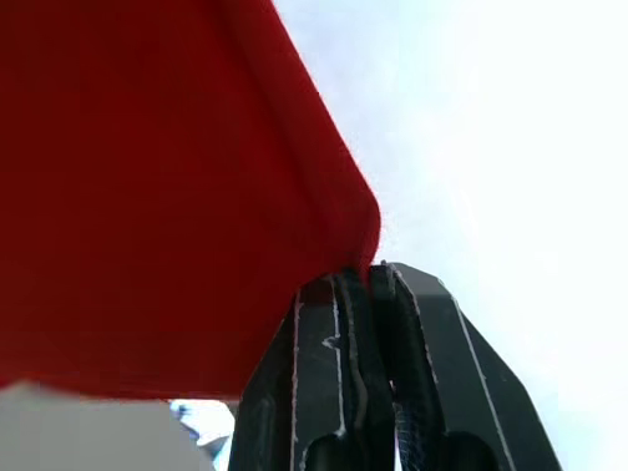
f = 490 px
measured depth of the spot at pixel (294, 157)	3.6 inches
3D distance between the spot at pixel (366, 411) and the spot at pixel (447, 370)	0.5 inches
the spot at pixel (352, 394) z distance from camera	2.5 inches
depth reading for the spot at pixel (447, 370)	2.6 inches
camera depth of the spot at pixel (366, 411)	2.5 inches
